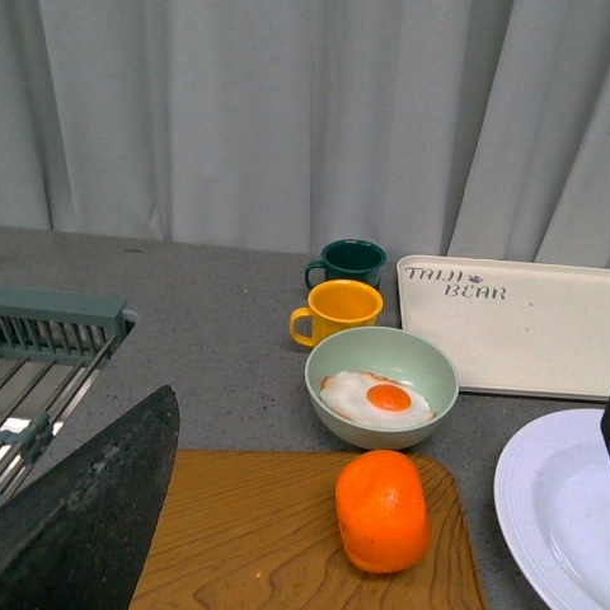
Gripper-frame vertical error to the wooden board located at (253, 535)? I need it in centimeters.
Down 24.4 cm
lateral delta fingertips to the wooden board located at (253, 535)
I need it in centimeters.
Left 7.0 cm
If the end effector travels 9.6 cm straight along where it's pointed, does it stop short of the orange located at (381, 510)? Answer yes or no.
Yes
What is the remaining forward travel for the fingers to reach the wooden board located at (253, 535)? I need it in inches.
Around 5.9 in
